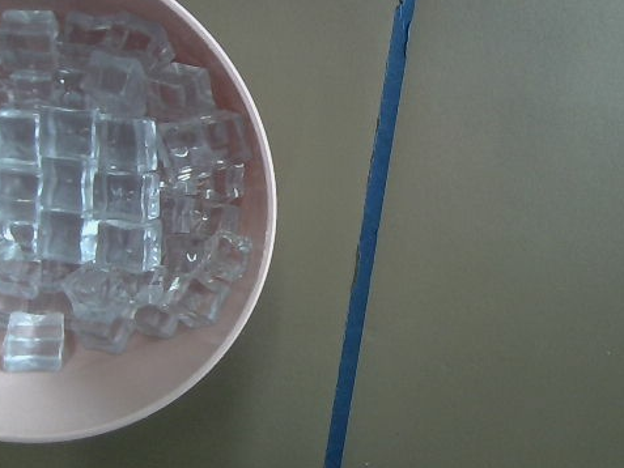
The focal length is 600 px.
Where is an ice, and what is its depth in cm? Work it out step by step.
Position in the image: (33, 343)
Opposite edges: (33, 314), (33, 370)
Apparent span = 370 - 314 = 56 px
Physical span ≈ 2.7 cm
Distance = focal length × physical span / apparent span = 600 × 2.7 / 56 = 28.9 cm
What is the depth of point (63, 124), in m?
0.276
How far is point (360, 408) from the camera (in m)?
0.355
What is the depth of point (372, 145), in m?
0.337
